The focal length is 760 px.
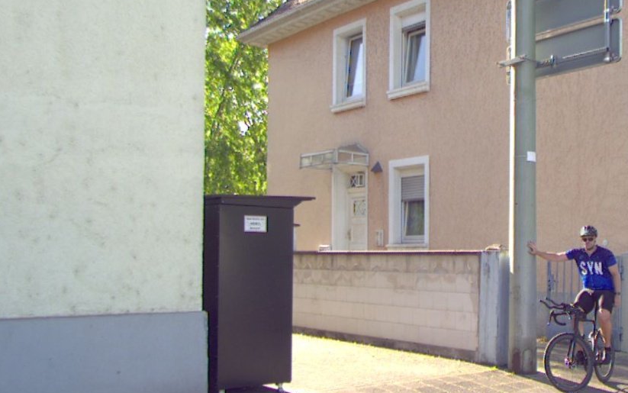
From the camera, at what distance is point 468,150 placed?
1497 cm

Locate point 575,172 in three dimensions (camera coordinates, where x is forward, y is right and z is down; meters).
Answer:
(12.79, 4.53, -0.41)

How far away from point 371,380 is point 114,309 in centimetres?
297

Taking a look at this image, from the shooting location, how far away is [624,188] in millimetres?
12002

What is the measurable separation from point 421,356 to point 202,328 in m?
3.90

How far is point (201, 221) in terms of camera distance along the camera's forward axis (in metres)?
7.89

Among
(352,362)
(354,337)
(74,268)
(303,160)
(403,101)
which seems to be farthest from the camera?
(303,160)

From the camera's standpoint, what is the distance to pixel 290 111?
2056 cm

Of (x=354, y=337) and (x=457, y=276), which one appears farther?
(x=354, y=337)

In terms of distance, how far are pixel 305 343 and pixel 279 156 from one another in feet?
32.4

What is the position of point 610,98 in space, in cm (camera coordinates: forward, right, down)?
(1233, 494, -159)

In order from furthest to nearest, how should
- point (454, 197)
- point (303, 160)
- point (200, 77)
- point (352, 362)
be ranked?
point (303, 160) > point (454, 197) > point (352, 362) > point (200, 77)

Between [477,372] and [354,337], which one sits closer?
[477,372]

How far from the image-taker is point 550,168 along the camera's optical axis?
523 inches

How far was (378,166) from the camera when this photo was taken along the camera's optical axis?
17.2 m

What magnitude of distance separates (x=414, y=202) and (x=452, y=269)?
21.7 ft

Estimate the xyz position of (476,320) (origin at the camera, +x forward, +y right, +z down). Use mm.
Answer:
(9950, 2186, 1599)

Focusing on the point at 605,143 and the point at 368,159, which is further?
the point at 368,159

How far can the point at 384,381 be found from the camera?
8.35m

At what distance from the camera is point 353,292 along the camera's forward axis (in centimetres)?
1224

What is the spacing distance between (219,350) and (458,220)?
8.61 meters

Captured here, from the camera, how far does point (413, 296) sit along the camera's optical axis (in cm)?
1102

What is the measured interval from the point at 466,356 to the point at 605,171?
4.45 m
